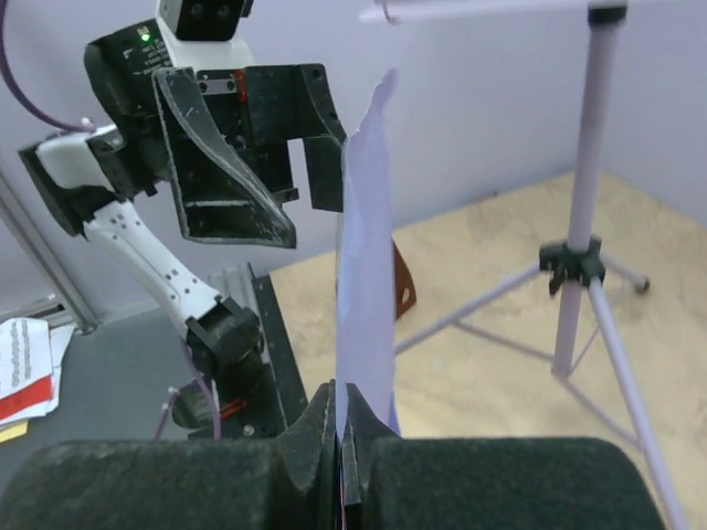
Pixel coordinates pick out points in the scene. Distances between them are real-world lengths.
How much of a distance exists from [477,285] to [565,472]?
2.503ft

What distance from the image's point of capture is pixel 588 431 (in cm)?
55.1

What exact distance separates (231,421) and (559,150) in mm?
811

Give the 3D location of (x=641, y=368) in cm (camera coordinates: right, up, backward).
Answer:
(36.1, -13.0, -60.1)

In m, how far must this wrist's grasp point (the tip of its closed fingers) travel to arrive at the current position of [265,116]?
0.228

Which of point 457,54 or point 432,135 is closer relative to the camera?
point 457,54

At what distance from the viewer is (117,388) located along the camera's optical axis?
72.3cm

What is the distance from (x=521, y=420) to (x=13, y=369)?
2.604ft

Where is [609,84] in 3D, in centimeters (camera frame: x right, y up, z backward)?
(18.7, 13.2, -35.3)

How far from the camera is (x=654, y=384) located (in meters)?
0.582

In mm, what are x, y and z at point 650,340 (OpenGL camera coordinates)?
(391, -100, -632)

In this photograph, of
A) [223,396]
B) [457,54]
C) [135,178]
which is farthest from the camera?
[457,54]

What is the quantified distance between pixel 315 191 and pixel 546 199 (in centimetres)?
70.7

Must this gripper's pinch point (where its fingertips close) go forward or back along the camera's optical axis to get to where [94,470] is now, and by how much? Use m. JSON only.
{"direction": "back", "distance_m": 0.114}

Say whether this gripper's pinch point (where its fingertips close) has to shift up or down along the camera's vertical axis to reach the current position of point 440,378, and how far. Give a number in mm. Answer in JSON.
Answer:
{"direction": "down", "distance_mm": 114}

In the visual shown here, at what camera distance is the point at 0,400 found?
2.380 ft

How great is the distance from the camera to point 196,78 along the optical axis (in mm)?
285

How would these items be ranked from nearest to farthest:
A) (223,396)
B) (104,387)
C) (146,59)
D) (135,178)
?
(146,59) < (135,178) < (223,396) < (104,387)

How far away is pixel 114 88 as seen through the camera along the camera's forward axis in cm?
33.2

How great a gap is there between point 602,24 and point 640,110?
0.651 metres

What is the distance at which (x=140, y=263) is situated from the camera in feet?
1.900

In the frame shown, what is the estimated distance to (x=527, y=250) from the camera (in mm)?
820

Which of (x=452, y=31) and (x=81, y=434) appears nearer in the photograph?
(x=81, y=434)

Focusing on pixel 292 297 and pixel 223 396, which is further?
pixel 292 297

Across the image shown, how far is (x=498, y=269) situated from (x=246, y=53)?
0.587m

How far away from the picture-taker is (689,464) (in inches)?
1.29

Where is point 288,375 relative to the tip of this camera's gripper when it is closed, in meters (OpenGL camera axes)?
(-0.089, -0.122, -0.543)
